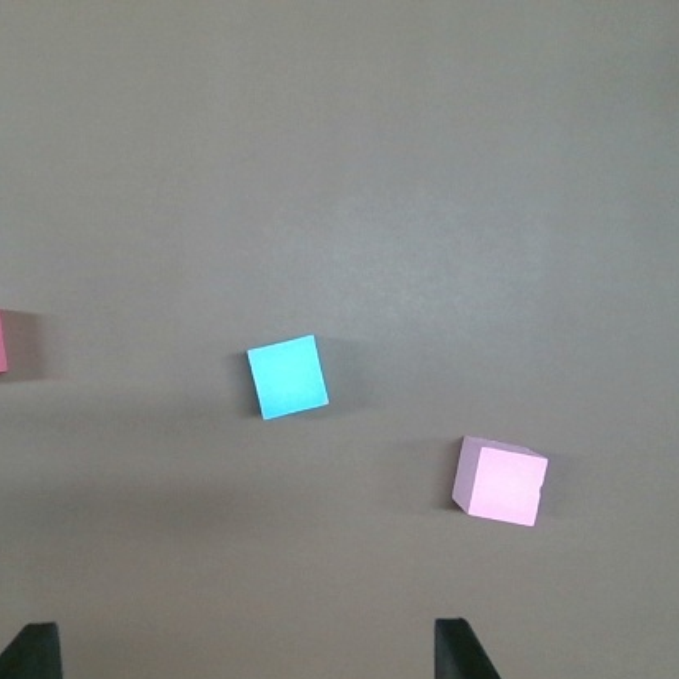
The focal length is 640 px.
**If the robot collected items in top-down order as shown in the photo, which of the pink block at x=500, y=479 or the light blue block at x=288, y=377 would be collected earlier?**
the light blue block

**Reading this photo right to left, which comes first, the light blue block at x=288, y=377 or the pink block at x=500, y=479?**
the pink block

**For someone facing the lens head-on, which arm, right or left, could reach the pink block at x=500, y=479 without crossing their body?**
left

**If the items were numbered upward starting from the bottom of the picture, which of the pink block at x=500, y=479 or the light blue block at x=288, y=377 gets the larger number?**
the light blue block

